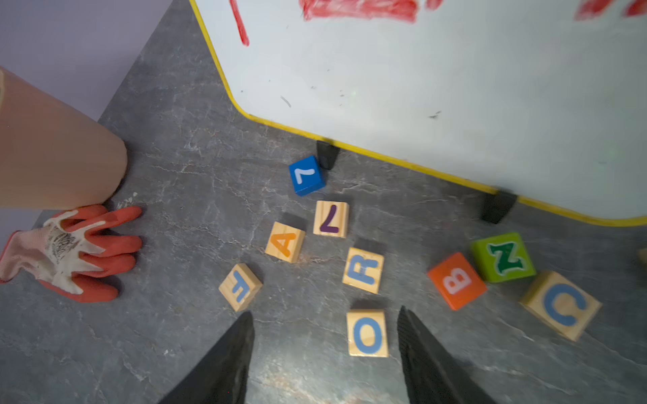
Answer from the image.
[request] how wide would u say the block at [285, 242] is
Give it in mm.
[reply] The block at [285, 242]: about 32 millimeters.
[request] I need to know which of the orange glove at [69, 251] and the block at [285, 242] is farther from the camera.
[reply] The orange glove, I'd say.
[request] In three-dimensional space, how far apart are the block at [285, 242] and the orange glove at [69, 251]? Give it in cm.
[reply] Around 27.2 centimeters.
